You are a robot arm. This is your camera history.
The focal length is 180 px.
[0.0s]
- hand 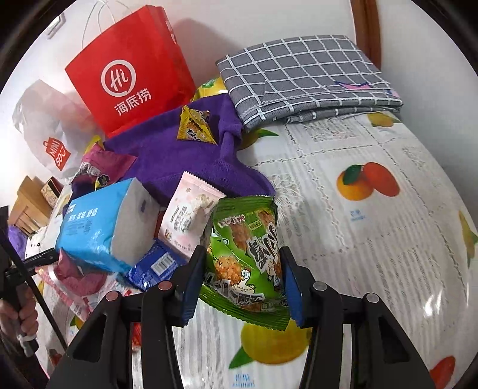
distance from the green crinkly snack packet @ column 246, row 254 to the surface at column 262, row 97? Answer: 243 millimetres
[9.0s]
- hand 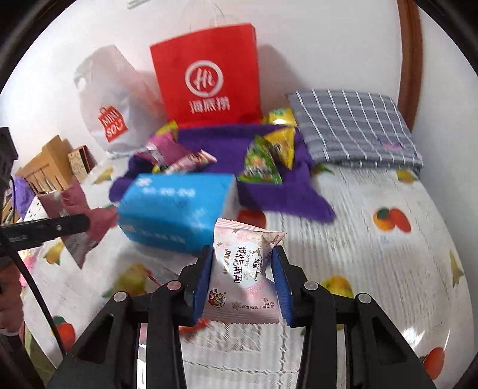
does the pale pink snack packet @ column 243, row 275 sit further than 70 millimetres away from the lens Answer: yep
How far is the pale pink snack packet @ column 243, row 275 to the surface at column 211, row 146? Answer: 345 millimetres
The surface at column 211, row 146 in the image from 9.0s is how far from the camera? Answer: 394 millimetres
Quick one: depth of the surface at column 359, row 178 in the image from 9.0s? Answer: 290 millimetres
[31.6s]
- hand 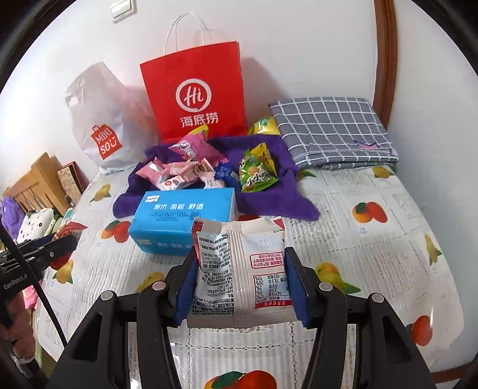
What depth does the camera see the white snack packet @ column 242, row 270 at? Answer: 99 millimetres
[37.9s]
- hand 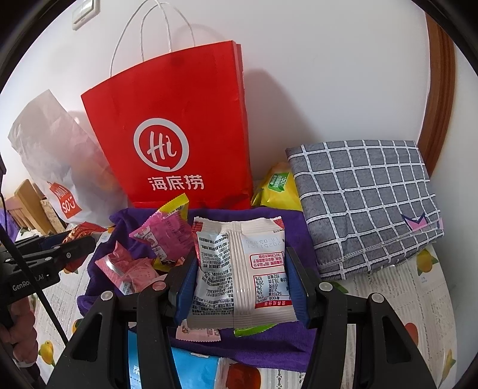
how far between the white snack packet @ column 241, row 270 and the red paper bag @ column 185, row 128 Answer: 178 millimetres
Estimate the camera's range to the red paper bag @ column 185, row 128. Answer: 203 millimetres
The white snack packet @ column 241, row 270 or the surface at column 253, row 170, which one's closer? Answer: the white snack packet @ column 241, row 270
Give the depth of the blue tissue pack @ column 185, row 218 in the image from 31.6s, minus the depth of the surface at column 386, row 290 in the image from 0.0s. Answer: 131 millimetres
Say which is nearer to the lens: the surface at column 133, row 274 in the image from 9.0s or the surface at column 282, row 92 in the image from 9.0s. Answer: the surface at column 133, row 274 in the image from 9.0s
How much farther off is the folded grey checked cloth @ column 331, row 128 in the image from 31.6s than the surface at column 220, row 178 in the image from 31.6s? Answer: 75 millimetres
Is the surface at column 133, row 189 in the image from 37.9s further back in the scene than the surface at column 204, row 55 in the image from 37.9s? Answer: yep
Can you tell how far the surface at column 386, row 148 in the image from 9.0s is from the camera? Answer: 304 millimetres
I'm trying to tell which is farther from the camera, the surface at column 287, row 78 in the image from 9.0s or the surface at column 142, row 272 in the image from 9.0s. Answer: the surface at column 287, row 78 in the image from 9.0s
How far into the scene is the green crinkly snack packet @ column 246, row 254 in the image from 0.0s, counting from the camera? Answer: 95 millimetres
